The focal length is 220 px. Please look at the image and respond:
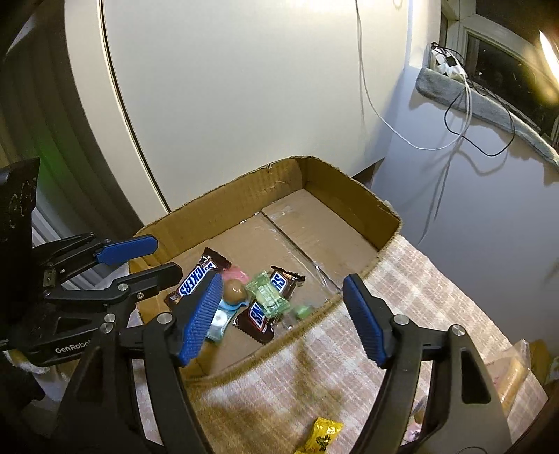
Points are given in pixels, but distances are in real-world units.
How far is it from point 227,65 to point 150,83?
92 mm

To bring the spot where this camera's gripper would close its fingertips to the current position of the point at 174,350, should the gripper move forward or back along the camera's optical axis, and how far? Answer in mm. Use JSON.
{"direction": "back", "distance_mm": 70}

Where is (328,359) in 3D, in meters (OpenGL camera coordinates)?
(0.046, -0.132, -0.172)

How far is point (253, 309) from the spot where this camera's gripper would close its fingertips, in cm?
7.7

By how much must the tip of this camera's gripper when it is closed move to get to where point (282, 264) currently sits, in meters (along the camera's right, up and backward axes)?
(0.001, -0.013, -0.112)

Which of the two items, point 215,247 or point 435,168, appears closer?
point 215,247

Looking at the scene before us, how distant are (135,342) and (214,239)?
8.30 inches

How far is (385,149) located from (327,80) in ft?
1.247

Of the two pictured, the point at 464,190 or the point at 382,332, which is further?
the point at 464,190

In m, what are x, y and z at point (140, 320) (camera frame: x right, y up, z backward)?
(-0.162, -0.116, -0.192)

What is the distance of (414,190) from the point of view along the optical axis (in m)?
0.586

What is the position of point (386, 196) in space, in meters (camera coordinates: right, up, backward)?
(0.377, 0.087, -0.697)

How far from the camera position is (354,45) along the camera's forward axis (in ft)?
0.897

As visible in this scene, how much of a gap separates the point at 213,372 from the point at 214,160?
0.254 meters

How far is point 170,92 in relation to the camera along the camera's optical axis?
18.0 cm

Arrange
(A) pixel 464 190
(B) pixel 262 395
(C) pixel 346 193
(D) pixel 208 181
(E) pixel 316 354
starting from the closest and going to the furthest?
(B) pixel 262 395, (E) pixel 316 354, (C) pixel 346 193, (D) pixel 208 181, (A) pixel 464 190

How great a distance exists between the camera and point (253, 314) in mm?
185

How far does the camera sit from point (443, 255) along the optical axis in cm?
57.1

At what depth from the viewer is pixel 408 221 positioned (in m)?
0.659

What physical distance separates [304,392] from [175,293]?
0.164 m

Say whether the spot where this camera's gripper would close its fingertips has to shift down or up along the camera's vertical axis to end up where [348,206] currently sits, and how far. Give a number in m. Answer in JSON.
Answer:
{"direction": "up", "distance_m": 0.056}

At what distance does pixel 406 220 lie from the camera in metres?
0.663

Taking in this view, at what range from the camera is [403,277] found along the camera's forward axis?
221mm

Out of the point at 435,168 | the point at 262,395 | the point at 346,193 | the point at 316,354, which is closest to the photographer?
the point at 262,395

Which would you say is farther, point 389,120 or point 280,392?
point 389,120

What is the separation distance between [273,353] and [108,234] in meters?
0.399

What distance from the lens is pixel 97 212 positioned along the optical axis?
301 millimetres
